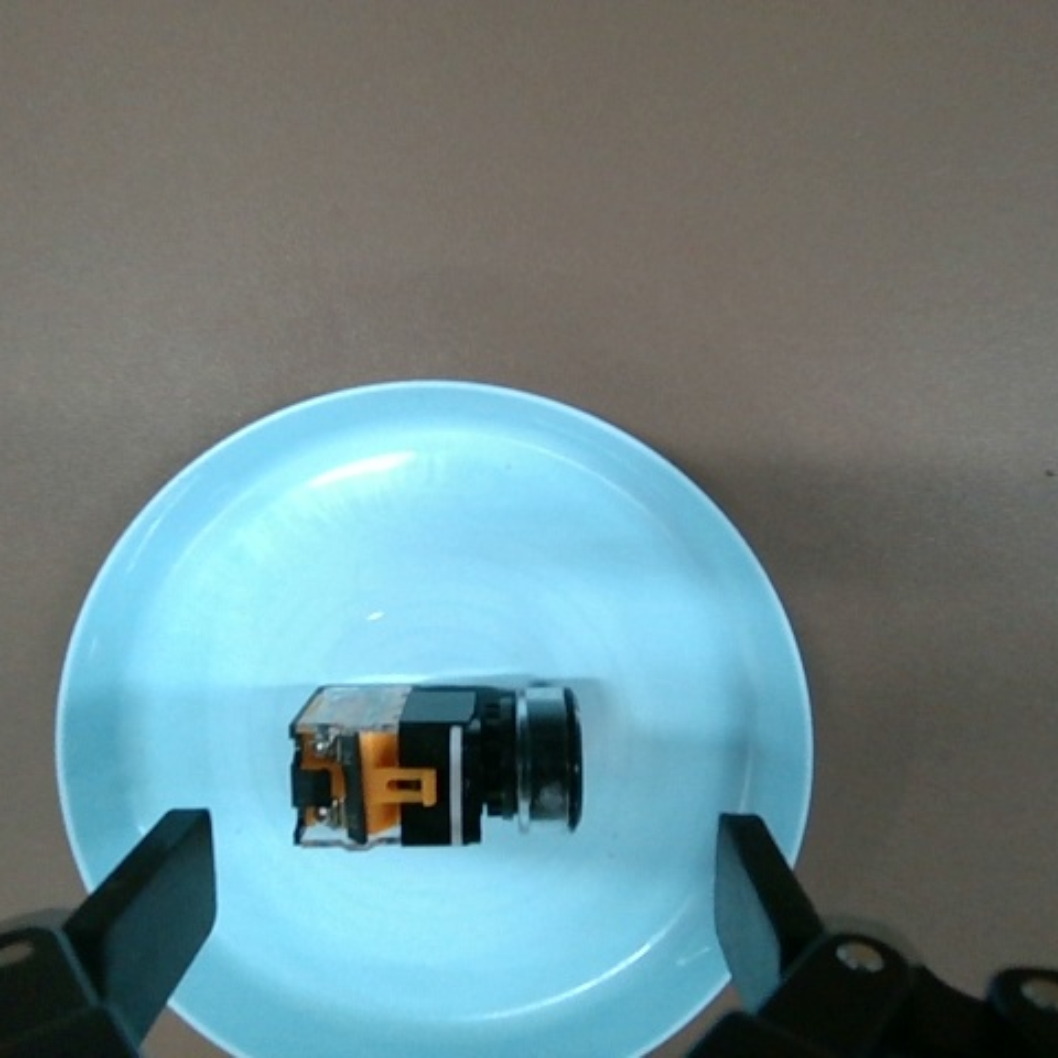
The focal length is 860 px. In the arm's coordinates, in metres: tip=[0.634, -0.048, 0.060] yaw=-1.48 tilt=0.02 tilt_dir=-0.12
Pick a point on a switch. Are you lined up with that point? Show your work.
Switch: at (433, 770)
Spot straight below the gripper: (472, 804)
Offset right in the image ≈ -0.008 m
Offset up in the image ≈ 0.009 m
Image right, in the arm's axes = (cos(yaw), sin(yaw)) = (cos(-1.48), sin(-1.48)) = (0.091, -0.996)
Image up, in the arm's axes = (-sin(yaw), cos(yaw)) = (0.996, 0.091)
Move = offset right × image right + offset up × image up = -0.008 × (0.091, -0.996) + 0.009 × (0.996, 0.091) = (0.008, 0.009) m
New position = tip + move = (0.634, -0.048) + (0.008, 0.009) = (0.642, -0.039) m
Length of the move = √(0.008² + 0.009²) = 0.012 m
Lined up (within 0.02 m)? 0.012 < 0.02, so yes
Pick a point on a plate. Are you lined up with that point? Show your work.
Plate: at (468, 510)
Spot straight below the gripper: (472, 804)
Offset right in the image ≈ -0.001 m
Offset up in the image ≈ 0.066 m
Image right, in the arm's axes = (cos(yaw), sin(yaw)) = (cos(-1.48), sin(-1.48)) = (0.091, -0.996)
Image up, in the arm's axes = (-sin(yaw), cos(yaw)) = (0.996, 0.091)
Move = offset right × image right + offset up × image up = -0.001 × (0.091, -0.996) + 0.066 × (0.996, 0.091) = (0.066, 0.007) m
New position = tip + move = (0.634, -0.048) + (0.066, 0.007) = (0.700, -0.041) m
Length of the move = √(0.066² + 0.007²) = 0.066 m
Lined up (within 0.02 m)? 0.066 ≥ 0.02, so no
